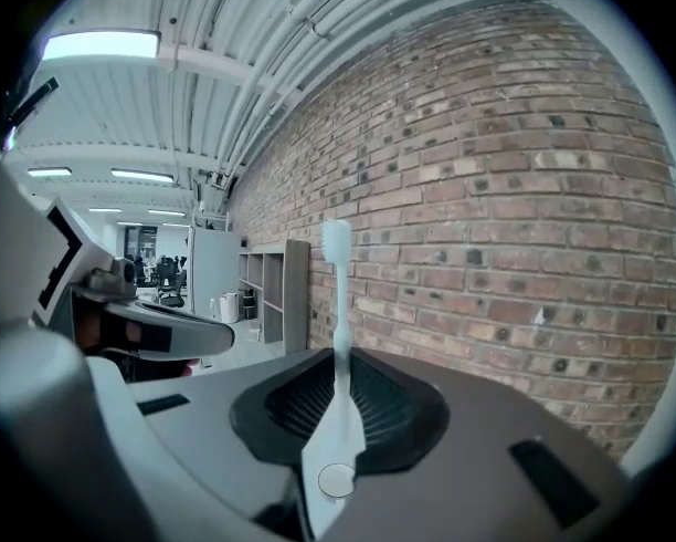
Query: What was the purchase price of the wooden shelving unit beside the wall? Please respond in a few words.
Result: Cannot be determined from the photo.
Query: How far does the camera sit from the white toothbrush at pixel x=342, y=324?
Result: Maybe 115 millimetres.
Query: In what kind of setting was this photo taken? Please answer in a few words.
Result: An indoor, office-like space.
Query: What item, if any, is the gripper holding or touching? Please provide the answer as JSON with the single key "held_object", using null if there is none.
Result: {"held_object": "toothbrush"}
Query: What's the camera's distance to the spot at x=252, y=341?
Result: Approximately 910 millimetres.
